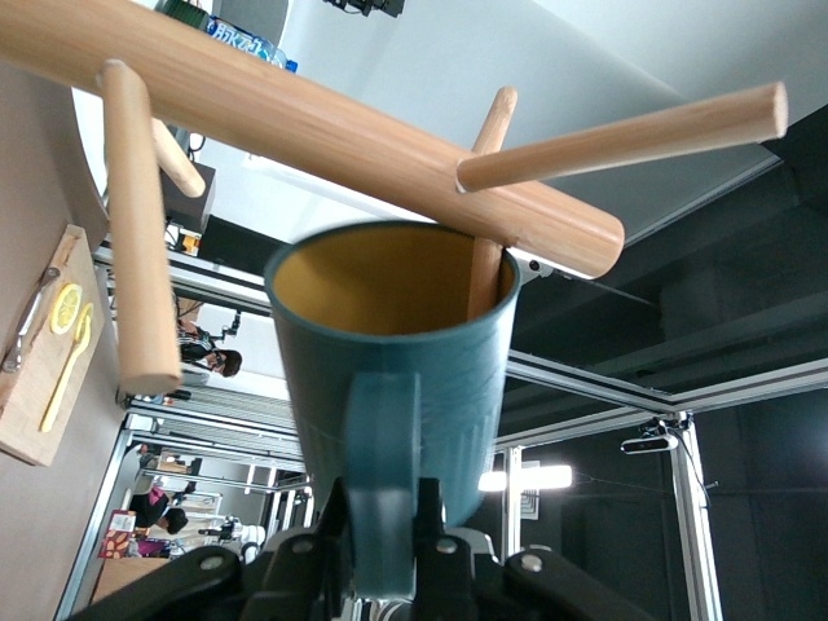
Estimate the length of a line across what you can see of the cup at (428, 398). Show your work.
Physical span ≈ 6.5 cm
Opposite edges: (298, 428), (504, 382)
Span in the image = √((504 - 298)² + (428 - 382)²) = 211 px
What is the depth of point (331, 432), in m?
0.146
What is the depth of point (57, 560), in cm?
117.8
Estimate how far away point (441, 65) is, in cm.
224.8
